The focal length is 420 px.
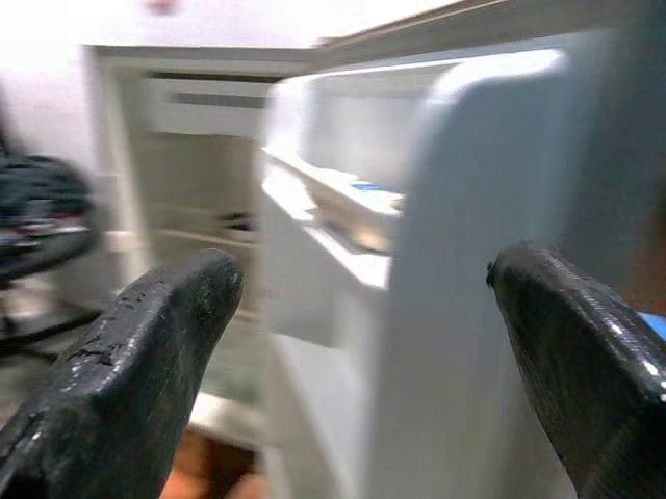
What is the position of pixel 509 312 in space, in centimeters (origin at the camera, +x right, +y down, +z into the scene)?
(4.0, 1.6, 9.5)

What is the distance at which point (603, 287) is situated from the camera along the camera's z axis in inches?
2.91

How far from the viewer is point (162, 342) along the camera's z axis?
6.7cm

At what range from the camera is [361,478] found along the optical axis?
0.230 m

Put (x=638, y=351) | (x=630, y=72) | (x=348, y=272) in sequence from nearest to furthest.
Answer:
(x=638, y=351)
(x=630, y=72)
(x=348, y=272)

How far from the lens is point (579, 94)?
182 mm

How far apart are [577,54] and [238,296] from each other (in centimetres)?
17.8

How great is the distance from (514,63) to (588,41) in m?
0.034

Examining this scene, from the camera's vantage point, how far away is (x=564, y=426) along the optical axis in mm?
75

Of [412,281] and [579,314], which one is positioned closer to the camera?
[579,314]

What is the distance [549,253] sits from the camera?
9.0 cm

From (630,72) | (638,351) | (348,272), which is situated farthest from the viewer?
(348,272)

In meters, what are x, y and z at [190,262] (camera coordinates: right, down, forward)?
(-0.029, 0.004, 0.088)

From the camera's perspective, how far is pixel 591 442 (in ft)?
0.222

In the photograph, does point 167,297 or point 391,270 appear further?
point 391,270

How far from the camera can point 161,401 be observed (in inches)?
2.64

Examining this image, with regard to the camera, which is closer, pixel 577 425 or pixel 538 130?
pixel 577 425

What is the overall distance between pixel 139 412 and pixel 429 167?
0.152 meters

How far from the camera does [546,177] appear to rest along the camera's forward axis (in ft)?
0.626

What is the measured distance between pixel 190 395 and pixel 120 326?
0.073ft

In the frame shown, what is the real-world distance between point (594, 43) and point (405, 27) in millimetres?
164

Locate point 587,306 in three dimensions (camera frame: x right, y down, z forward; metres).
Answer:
(0.043, 0.010, 0.070)

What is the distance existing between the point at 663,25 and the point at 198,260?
0.203 m
